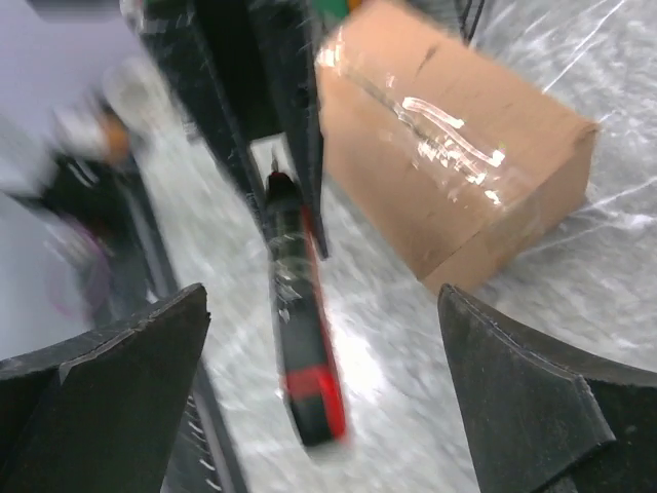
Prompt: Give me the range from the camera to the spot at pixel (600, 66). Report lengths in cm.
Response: 39.4

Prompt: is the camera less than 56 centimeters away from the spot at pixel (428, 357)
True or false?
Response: True

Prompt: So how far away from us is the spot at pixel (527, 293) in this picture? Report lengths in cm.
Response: 35.2

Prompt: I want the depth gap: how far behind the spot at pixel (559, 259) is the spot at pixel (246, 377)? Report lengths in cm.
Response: 9.1

